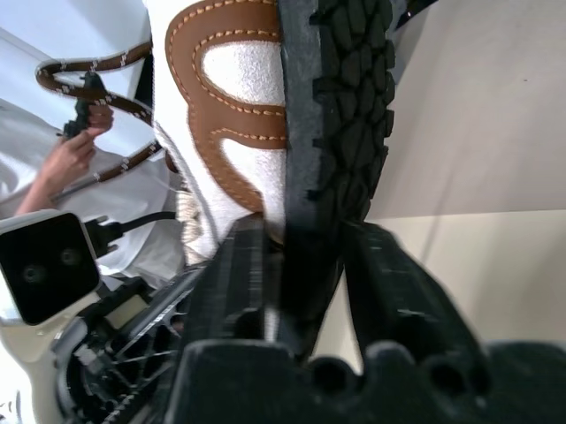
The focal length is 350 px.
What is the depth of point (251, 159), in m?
0.102
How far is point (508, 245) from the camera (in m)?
0.253
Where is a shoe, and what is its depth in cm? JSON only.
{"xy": [274, 93], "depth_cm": 9.4}
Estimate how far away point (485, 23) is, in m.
0.405
